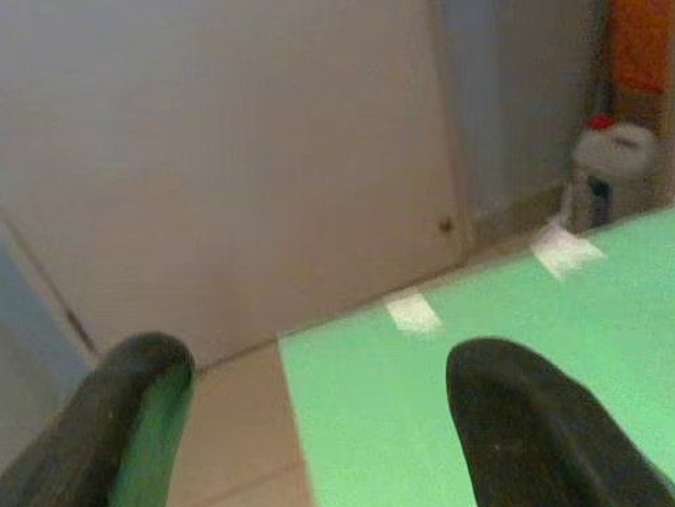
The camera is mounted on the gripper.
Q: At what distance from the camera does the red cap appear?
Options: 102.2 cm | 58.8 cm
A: 102.2 cm
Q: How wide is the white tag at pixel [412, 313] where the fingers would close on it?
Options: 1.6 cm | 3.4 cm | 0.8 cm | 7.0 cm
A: 3.4 cm
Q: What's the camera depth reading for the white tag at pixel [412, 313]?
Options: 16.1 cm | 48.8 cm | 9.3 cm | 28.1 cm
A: 48.8 cm
